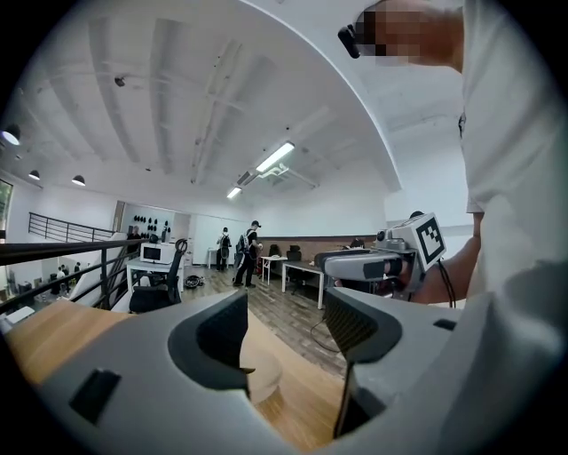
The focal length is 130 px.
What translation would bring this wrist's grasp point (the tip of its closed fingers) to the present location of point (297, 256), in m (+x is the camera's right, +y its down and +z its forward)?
(0.291, 0.774, 3.383)

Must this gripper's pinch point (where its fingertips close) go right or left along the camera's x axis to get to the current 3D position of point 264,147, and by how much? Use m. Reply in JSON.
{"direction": "left", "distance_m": 0.543}

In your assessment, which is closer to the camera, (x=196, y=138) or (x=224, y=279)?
(x=196, y=138)

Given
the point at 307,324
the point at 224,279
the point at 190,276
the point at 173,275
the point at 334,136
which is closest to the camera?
the point at 173,275

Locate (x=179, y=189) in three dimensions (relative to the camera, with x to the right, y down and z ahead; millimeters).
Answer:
(-4329, -1444, 4497)

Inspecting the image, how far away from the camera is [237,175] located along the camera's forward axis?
13.906ft

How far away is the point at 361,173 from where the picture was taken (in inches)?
100.69

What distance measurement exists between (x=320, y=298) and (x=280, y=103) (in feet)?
11.43

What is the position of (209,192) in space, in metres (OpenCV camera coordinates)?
(-3.253, -1.383, 5.085)

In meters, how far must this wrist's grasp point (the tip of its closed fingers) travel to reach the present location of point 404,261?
0.15

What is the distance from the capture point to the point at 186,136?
8.257 feet

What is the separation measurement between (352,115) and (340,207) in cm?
230.4

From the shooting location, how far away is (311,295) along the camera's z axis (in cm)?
285.2

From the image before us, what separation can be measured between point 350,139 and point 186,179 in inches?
231.63

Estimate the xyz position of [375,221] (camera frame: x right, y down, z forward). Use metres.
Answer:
(1.702, -0.068, 2.278)

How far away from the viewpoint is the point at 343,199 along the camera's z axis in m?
2.86

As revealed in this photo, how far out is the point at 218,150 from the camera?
3020 mm

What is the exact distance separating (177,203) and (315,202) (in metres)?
5.23

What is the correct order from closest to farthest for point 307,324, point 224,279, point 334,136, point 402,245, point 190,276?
point 402,245 < point 307,324 < point 334,136 < point 190,276 < point 224,279

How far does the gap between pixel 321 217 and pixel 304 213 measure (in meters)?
0.60

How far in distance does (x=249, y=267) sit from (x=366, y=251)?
343.3 cm

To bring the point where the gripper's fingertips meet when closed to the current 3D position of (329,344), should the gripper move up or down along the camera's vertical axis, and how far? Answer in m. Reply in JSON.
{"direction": "down", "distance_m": 1.370}

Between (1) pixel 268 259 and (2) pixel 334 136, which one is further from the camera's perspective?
(1) pixel 268 259

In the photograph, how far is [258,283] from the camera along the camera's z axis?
3.51 metres

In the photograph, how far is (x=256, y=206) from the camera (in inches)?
236.12

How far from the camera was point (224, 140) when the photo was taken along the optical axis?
2688 millimetres
